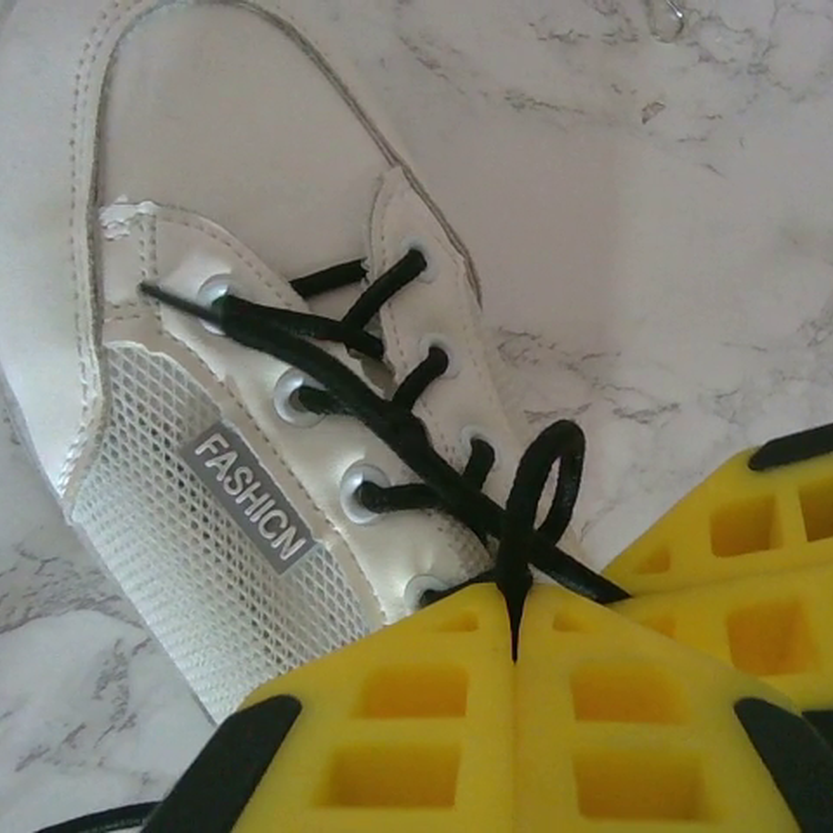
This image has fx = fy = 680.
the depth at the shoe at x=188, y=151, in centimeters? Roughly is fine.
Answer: Somewhere near 12cm.
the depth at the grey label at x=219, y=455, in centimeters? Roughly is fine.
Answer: Somewhere near 11cm.
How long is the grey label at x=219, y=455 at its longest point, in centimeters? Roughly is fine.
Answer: I make the grey label at x=219, y=455 about 3cm.
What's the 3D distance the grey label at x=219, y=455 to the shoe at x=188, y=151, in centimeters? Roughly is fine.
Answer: It's about 5cm.
